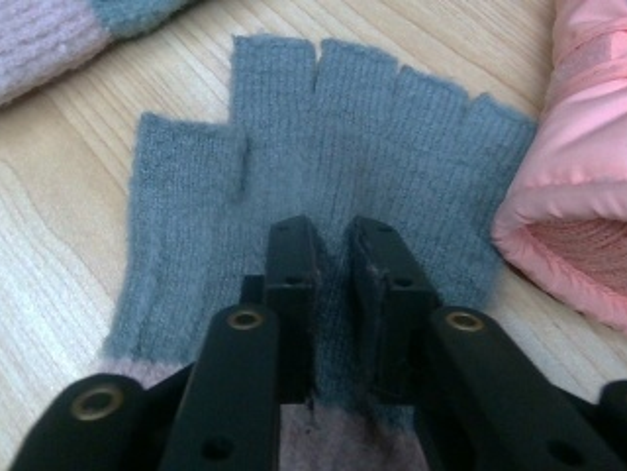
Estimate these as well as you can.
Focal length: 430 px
> Judge whether the surface at (273, 142) lies more than 8.2 inches away from the camera. (Y/N)
N
> What's the camera depth reading for the surface at (522, 305)? Answer in inches. Leave out the unit.
4.7
> Of the surface at (318, 138) and the surface at (428, 385), which is a longer way from the camera?
surface at (318, 138)
> depth of the grey fingerless glove seen at (343, 148)
Answer in inches. Leave out the unit.
4.1
> i need the depth for the surface at (220, 171)
Answer in inches. Leave out the unit.
3.9
